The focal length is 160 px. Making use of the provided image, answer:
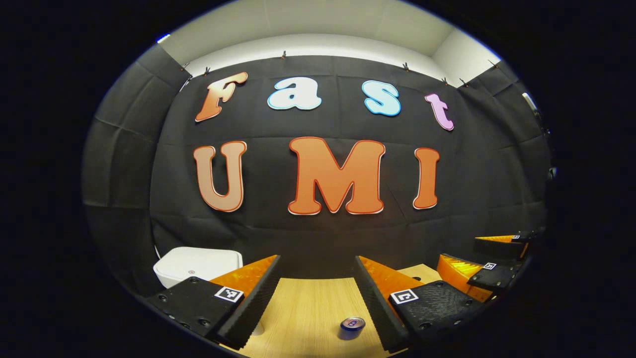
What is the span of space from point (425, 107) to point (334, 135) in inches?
21.31

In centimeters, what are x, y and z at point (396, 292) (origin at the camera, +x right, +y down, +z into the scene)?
(5.2, 8.1, 6.9)

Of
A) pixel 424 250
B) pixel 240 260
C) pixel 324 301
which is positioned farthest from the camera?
pixel 424 250

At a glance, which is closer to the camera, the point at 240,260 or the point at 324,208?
the point at 240,260

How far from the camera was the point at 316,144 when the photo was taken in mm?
595

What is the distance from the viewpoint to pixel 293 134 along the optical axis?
612 millimetres

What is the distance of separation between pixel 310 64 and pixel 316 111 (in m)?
0.384

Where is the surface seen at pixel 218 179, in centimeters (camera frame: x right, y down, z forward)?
(-44.0, -0.8, 61.8)

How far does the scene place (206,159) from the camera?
0.612 metres

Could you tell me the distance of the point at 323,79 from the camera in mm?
631

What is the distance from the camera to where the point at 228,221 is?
621mm

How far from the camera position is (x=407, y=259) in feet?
1.934

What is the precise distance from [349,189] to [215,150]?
0.624 metres

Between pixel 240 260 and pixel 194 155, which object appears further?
pixel 194 155

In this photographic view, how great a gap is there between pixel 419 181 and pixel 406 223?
0.707 ft

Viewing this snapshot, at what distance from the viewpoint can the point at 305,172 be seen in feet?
1.948

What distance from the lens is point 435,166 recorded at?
1.910 feet

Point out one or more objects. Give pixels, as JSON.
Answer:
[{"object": "table", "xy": [308, 308]}, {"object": "can", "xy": [352, 326]}, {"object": "bin", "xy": [198, 266]}]
